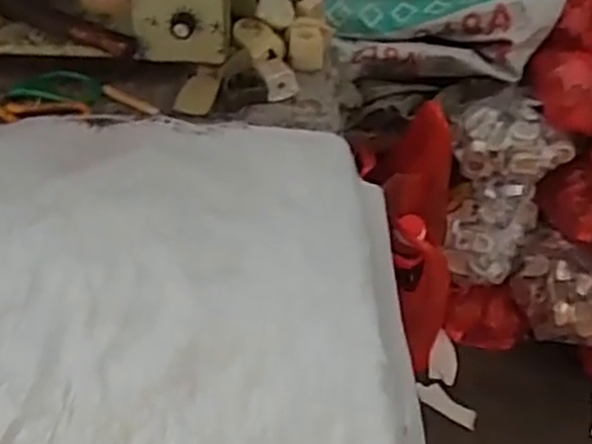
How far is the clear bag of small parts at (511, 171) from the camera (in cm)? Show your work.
Opposite edges: (502, 87), (502, 282)
Actual size ≈ 35.9 cm
Apparent size = 282 − 87 = 195 px
Focal length ≈ 710 px
Distance from the camera = focal length × actual size ÷ apparent size = 710 × 35.9 ÷ 195 = 130.7 cm
